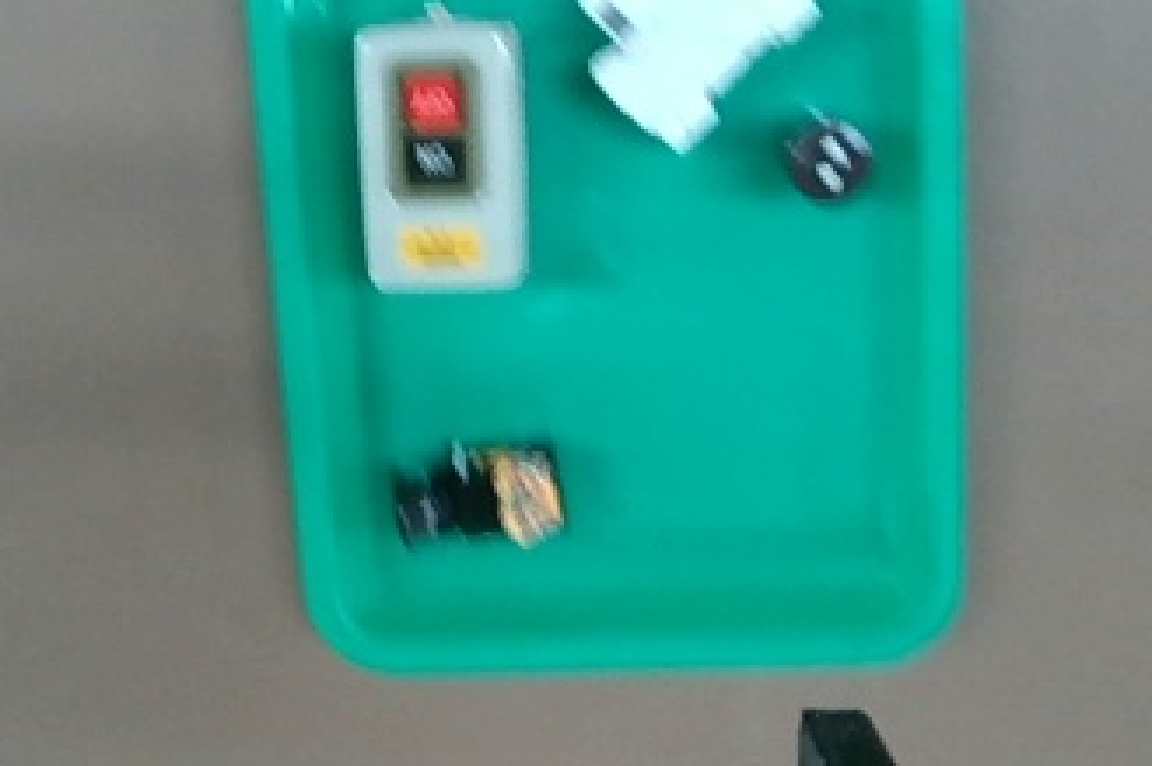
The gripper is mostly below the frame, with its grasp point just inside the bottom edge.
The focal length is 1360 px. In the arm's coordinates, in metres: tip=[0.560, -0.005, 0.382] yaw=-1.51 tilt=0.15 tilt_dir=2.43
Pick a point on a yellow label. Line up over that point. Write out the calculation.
Yellow label: pixel (428, 246)
Going straight down, the gripper lands at: (568, 193)
Error right in the image ~ -0.049 m
Error up in the image ~ -0.012 m
Image right, in the arm's axes = (cos(yaw), sin(yaw)) = (cos(-1.51), sin(-1.51)) = (0.061, -0.998)
Image up, in the arm's axes = (-sin(yaw), cos(yaw)) = (0.998, 0.061)
Move = error right * image right + error up * image up = -0.049 * (0.061, -0.998) + (-0.012) * (0.998, 0.061) = (-0.015, 0.048) m
New position = tip + move = (0.560, -0.005) + (-0.015, 0.048) = (0.545, 0.043) m
Length of the move = sqrt((-0.015)**2 + 0.048**2) = 0.050 m
Lined up before the move (within 0.02 m)? 0.050 >= 0.02, so no
